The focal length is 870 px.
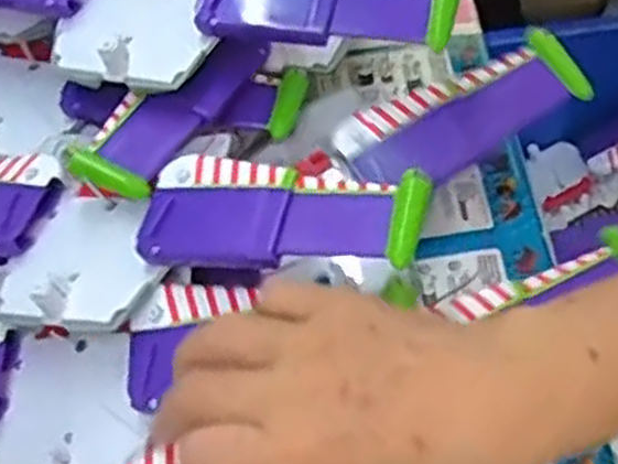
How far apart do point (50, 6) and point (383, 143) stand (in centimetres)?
17.2

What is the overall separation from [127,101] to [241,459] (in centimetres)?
18.9

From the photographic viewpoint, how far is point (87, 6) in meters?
0.427

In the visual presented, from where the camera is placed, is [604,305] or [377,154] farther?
[377,154]

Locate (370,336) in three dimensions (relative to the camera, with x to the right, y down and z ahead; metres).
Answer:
(0.022, 0.037, 0.305)

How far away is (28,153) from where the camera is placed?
0.434 metres

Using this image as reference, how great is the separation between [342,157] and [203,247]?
0.098 metres

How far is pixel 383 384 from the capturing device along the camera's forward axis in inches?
11.61

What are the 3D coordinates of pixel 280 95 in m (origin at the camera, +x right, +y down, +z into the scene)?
(-0.014, -0.067, 0.429)

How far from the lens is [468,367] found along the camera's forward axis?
298 millimetres

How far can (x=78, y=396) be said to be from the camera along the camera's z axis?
1.237 ft

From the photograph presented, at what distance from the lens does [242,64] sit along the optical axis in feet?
1.413

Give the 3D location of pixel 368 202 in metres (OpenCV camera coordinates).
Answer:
(0.023, -0.012, 0.343)

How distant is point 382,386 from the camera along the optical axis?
294 millimetres

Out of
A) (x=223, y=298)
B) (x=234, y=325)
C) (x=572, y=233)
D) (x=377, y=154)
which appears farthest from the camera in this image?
(x=572, y=233)

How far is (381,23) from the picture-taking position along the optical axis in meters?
0.396

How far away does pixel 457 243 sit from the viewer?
422 millimetres

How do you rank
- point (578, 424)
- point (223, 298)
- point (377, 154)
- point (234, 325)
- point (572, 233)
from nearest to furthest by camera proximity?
point (578, 424) < point (234, 325) < point (223, 298) < point (377, 154) < point (572, 233)

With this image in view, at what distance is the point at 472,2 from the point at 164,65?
0.205 metres

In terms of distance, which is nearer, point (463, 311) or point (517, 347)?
point (517, 347)

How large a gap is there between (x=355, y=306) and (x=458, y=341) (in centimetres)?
3.9

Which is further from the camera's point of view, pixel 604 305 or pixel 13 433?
pixel 13 433

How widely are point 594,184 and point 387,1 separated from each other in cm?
42.4
